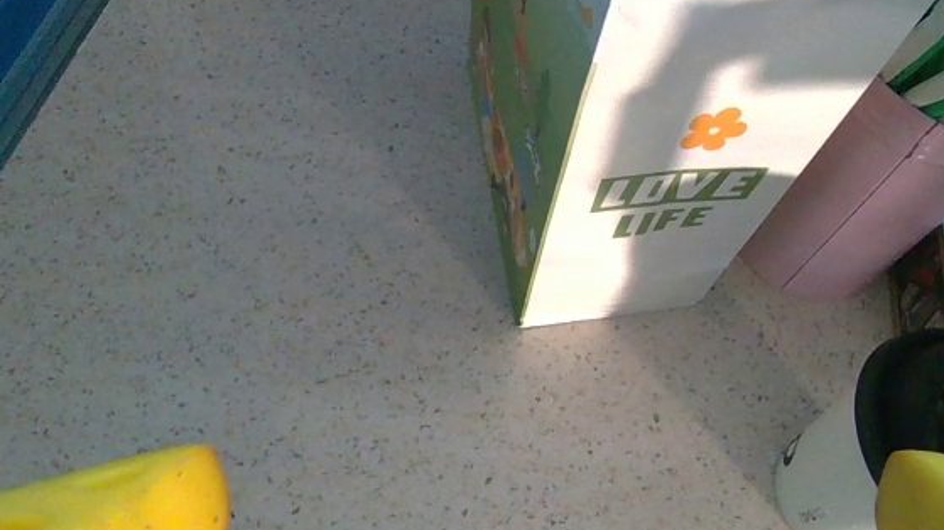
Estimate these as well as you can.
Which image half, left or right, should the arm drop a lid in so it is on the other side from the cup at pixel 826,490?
left

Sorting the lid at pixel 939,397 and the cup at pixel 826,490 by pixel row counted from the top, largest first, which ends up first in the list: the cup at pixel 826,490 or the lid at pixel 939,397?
the cup

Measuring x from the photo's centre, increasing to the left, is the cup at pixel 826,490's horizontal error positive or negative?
negative

